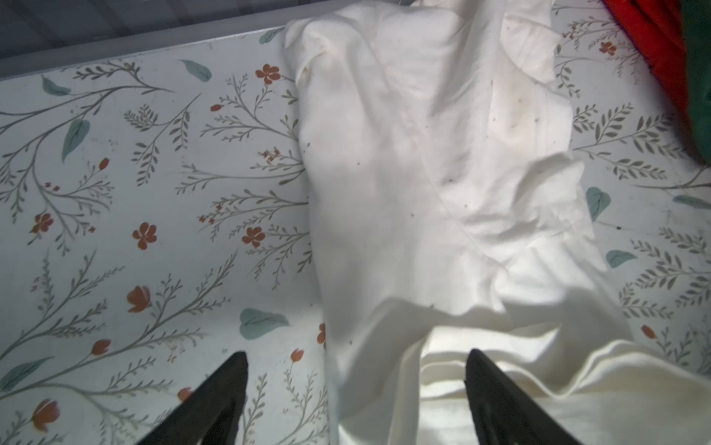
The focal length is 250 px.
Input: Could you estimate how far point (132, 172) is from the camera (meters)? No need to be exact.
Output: 0.18
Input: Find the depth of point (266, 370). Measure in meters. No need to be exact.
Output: 0.16
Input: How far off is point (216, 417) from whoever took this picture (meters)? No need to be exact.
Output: 0.07
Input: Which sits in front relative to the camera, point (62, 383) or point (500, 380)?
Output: point (500, 380)
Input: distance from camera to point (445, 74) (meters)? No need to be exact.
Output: 0.20
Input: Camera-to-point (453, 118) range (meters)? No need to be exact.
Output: 0.18
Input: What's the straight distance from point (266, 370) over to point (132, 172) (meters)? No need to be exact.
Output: 0.16
